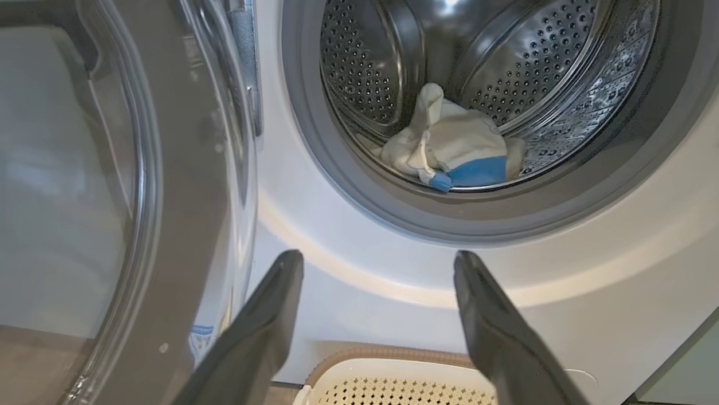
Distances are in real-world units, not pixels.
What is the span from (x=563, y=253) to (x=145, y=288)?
35.5cm

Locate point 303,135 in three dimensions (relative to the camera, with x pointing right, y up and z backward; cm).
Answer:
(-4.6, 5.5, -33.0)

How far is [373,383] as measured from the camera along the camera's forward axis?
1.565 feet

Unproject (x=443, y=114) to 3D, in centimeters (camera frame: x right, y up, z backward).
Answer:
(11.0, 11.4, -50.3)

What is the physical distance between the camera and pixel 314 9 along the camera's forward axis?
0.901 feet

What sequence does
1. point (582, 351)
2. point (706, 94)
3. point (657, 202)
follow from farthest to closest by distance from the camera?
point (582, 351) > point (657, 202) > point (706, 94)

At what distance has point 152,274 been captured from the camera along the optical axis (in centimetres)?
23.7

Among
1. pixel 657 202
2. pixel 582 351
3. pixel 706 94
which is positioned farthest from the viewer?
pixel 582 351

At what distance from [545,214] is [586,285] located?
0.094 metres

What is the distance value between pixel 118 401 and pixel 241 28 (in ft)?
0.828

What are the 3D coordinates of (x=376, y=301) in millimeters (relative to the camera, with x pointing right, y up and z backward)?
(18, -108, -422)

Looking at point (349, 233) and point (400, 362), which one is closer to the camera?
point (349, 233)

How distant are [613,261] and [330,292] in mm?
287

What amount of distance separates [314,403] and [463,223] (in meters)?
0.262

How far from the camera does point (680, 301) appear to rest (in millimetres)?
373

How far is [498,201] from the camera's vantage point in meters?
0.391

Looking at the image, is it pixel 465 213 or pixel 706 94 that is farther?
pixel 465 213

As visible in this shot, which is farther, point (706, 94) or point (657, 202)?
point (657, 202)

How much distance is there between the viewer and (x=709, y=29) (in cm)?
24.4

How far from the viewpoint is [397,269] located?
1.339 feet

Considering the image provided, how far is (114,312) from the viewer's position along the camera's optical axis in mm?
230

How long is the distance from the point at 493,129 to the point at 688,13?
0.228 metres

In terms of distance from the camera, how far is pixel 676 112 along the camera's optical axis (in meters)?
0.281
